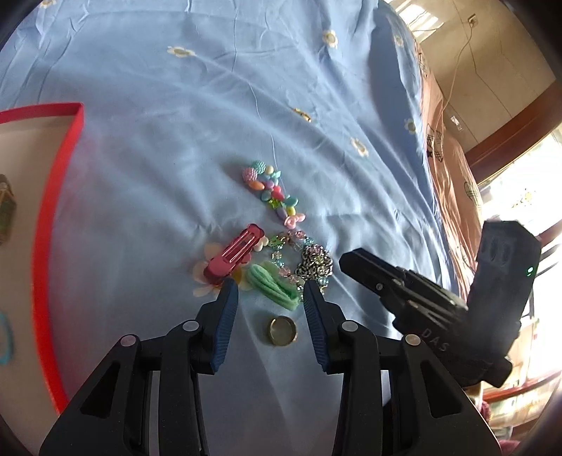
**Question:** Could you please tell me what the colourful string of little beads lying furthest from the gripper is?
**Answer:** It looks like a beaded bracelet or a similar piece of jewellery.

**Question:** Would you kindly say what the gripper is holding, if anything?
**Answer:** Nothing that I can clearly see.

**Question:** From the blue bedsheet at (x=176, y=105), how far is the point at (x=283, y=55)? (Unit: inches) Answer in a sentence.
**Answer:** Going straight from the blue bedsheet at (x=176, y=105) to the point at (x=283, y=55) covers 10.8 inches.

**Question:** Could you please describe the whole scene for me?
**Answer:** A black two-fingered gripper reaches over a blue cloth with a flower pattern, where a few small items such as beaded jewellery, a red object and a green strip lie close together. Part of a white container with a red rim is on the left. A tiled floor and a bright area are visible at the upper right.

